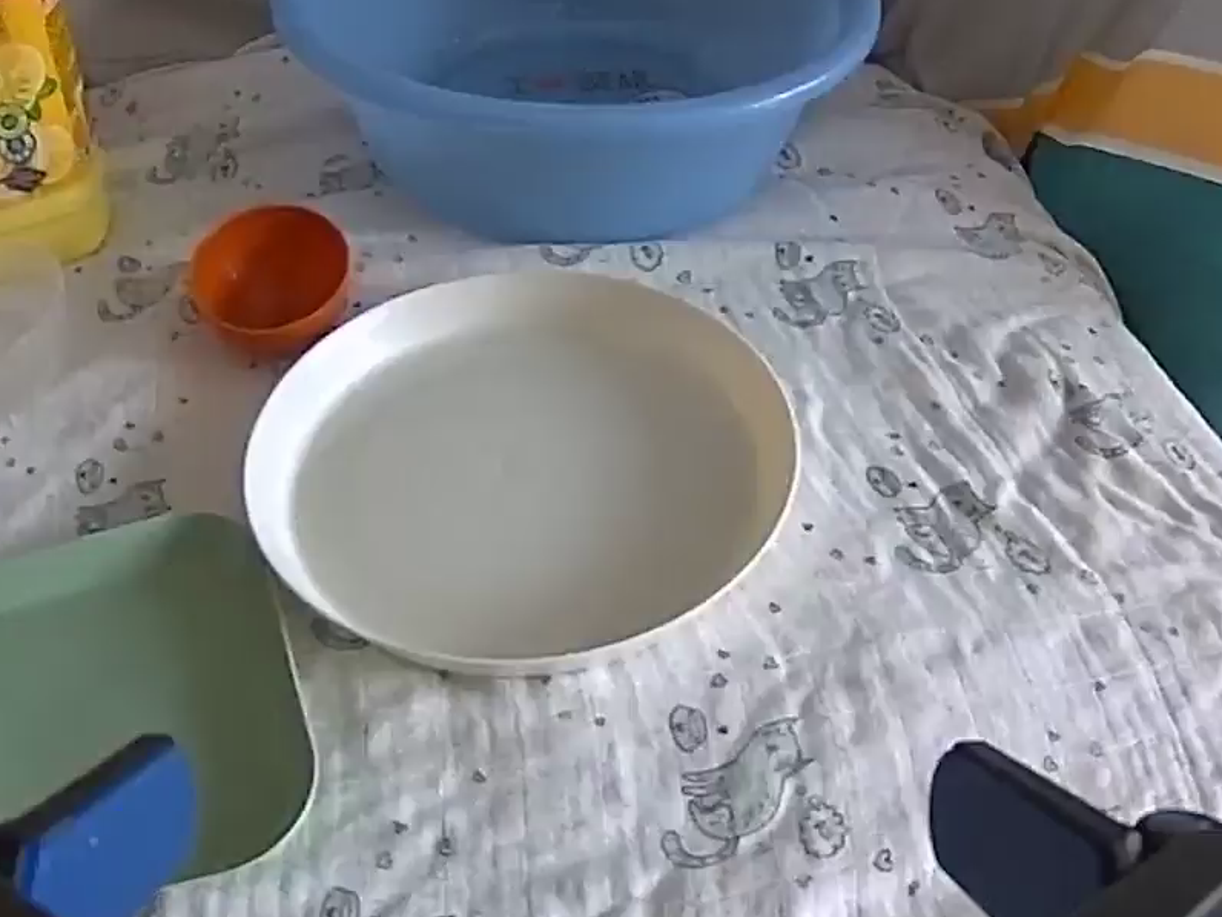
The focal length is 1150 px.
**Suppose a half-photo thumbnail must include the orange bowl located at <272, 274>. Which half, left or right, should it show?
[a] right [b] left**
b

**Is a small cleared corner of the counter enough for the orange bowl located at <272, 274> if it's enough for the large white plate located at <519, 467>?
[a] no [b] yes**
b

**Sharing only one half of the picture, right or left, which half would mostly show the orange bowl located at <272, 274>?
[a] right [b] left**
b

